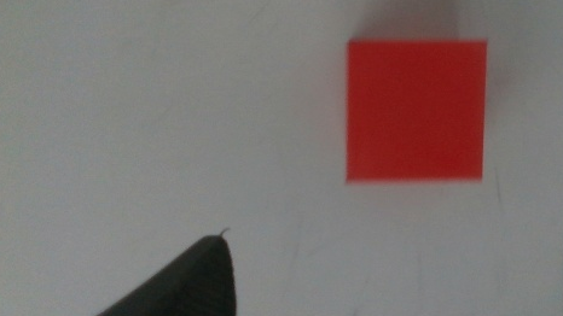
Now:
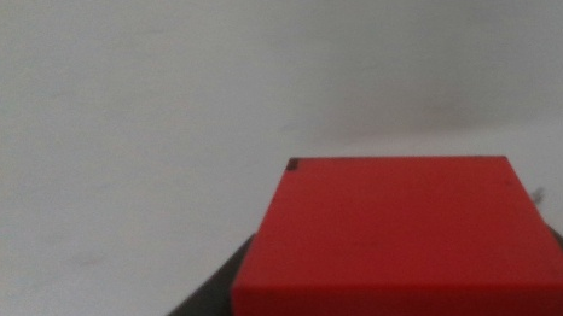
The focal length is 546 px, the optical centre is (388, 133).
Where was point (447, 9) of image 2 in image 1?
out of view
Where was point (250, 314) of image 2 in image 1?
on the gripper
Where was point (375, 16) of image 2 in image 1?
out of view
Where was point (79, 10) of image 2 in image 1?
out of view
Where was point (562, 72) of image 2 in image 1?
out of view
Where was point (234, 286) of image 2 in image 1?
on the gripper
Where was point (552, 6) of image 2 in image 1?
out of view
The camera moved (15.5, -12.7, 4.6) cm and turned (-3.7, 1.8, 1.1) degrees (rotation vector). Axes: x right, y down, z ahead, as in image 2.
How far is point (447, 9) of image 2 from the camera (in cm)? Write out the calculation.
In image 1: out of view, so can't triangulate
Estimated depth ≈ 16.6 cm
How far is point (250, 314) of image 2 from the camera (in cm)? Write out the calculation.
In image 1: it moves with the camera, so can't triangulate
Estimated depth ≈ 8.8 cm
